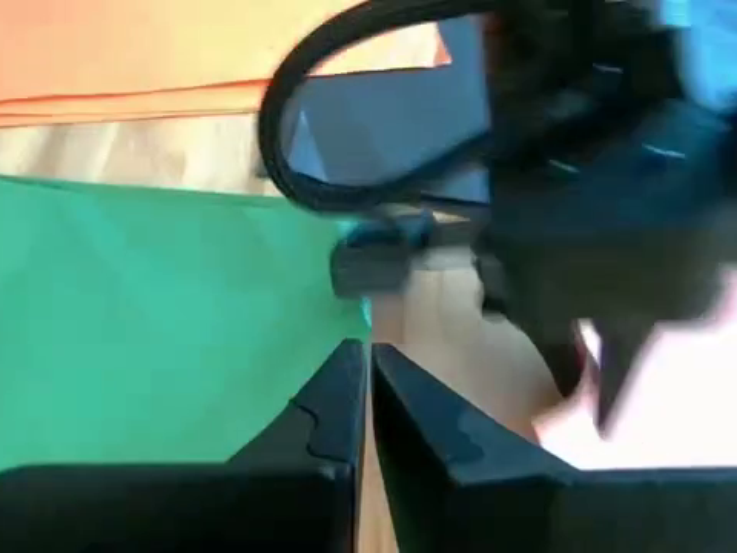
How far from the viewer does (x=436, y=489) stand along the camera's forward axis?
0.07 meters

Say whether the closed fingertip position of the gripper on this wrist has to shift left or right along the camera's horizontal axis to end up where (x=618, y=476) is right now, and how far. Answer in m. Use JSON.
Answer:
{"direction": "right", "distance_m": 0.018}

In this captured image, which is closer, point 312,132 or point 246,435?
point 246,435

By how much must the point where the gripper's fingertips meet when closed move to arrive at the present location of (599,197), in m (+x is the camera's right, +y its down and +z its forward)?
(0.052, -0.037, 0.008)

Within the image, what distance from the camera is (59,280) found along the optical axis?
221 millimetres

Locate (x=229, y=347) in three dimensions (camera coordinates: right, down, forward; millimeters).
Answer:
(-61, 31, 215)

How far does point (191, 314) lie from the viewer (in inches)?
8.65

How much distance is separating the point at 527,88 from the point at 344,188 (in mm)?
122

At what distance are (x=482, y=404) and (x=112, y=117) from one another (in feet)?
0.82

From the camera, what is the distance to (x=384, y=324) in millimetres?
232

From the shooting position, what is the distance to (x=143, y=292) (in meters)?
0.22

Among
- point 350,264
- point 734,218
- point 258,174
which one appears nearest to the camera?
point 734,218

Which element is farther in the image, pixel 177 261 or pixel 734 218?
pixel 177 261

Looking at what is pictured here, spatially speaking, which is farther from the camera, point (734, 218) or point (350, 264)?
point (350, 264)

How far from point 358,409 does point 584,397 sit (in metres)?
0.18

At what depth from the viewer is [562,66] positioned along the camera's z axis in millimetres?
148

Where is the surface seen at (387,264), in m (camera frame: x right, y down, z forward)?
(0.007, -0.004, 0.190)

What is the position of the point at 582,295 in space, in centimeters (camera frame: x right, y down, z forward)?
(5.4, 0.5, 13.2)

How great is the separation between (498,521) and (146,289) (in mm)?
209

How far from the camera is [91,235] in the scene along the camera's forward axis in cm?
23.3

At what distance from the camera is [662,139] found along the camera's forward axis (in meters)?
0.12

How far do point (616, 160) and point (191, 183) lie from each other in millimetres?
204

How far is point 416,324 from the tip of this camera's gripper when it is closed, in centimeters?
12.6

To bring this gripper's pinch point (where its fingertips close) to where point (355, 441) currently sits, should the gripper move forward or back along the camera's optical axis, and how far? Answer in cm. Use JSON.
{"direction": "back", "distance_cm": 4.6}

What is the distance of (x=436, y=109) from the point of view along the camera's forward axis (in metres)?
0.30

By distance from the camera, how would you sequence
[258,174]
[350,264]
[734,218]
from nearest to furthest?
1. [734,218]
2. [350,264]
3. [258,174]
